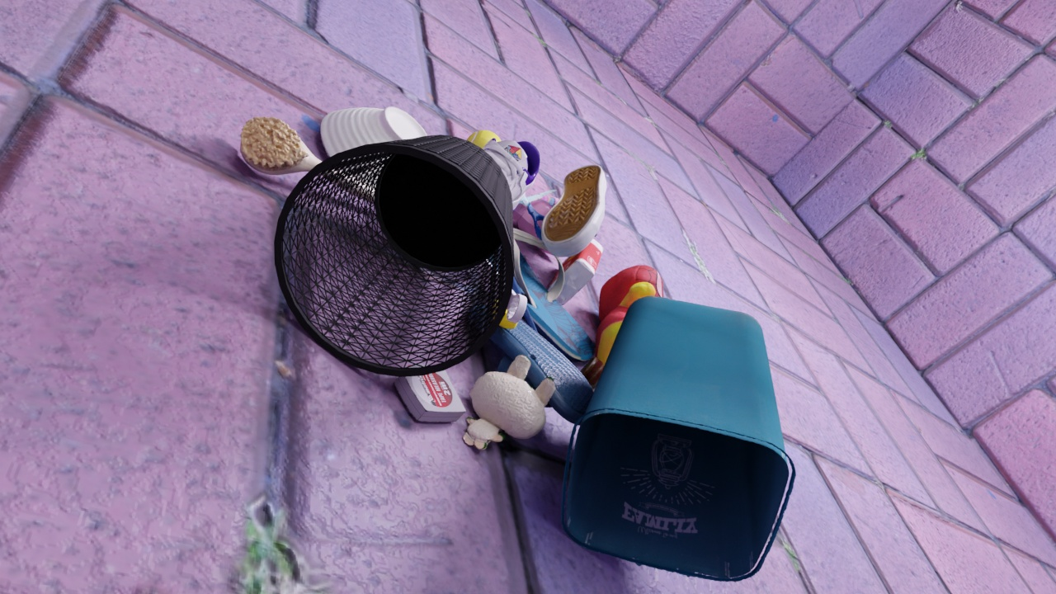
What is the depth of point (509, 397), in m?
0.759
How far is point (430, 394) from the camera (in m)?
0.739
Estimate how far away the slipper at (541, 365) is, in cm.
87.6
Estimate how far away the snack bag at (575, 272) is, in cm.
113.5
